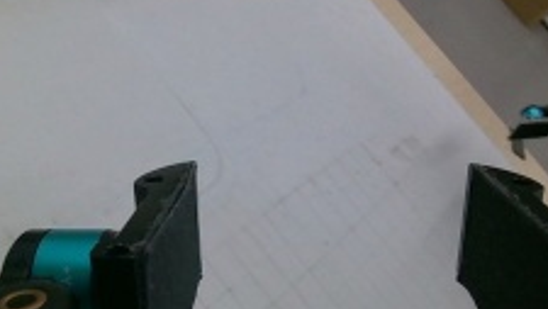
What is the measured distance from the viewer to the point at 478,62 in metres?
2.327

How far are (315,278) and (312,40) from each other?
0.802 ft

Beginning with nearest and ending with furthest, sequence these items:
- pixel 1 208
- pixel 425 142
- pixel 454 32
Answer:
pixel 1 208 < pixel 425 142 < pixel 454 32

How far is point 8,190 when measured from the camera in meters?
0.268

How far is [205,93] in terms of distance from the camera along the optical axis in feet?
1.256

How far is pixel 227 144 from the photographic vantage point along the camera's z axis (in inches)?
14.44

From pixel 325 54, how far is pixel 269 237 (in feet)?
0.723

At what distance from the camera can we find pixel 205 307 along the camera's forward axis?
29.0 cm

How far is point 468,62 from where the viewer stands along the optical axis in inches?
89.08

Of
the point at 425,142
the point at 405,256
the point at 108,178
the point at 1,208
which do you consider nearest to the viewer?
the point at 1,208

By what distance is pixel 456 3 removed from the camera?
2.562 meters

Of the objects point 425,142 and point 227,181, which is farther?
point 425,142

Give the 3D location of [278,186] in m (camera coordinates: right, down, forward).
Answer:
(0.004, 0.022, 0.373)

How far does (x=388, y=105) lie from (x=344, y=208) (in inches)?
6.03

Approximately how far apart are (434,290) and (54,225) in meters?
0.279

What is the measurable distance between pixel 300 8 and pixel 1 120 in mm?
315

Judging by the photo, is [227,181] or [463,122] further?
[463,122]

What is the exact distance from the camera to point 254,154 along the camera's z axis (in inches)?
14.82

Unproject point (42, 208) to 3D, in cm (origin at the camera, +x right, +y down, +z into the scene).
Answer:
(-11.9, 2.8, 27.3)

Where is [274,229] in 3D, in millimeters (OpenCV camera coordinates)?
(0, 50, 347)

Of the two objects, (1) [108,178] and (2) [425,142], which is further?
(2) [425,142]

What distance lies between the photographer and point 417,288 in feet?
1.291

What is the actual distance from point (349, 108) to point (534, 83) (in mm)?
2411
